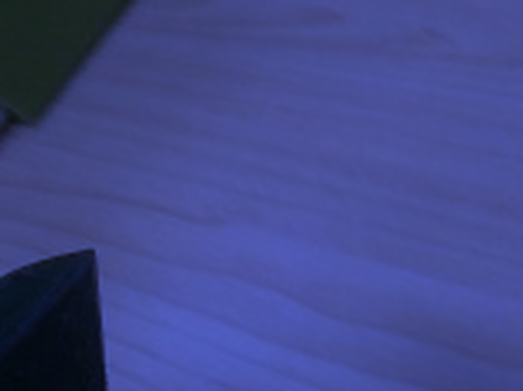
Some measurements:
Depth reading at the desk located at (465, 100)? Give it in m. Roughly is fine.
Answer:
Approx. 0.22 meters.
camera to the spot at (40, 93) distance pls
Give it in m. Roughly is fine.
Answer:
Approx. 0.23 meters.
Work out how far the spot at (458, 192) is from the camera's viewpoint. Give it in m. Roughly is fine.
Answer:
Approx. 0.20 meters.
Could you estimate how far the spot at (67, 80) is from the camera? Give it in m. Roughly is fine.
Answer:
Approx. 0.24 meters.
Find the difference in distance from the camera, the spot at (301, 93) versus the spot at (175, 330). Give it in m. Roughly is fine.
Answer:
Approx. 0.05 meters.
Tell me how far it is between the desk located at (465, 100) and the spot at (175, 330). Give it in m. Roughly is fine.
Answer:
Approx. 0.11 meters.
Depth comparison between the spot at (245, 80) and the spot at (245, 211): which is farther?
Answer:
The spot at (245, 80).
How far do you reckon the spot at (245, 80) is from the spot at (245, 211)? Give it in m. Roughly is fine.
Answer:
Approx. 0.05 meters.
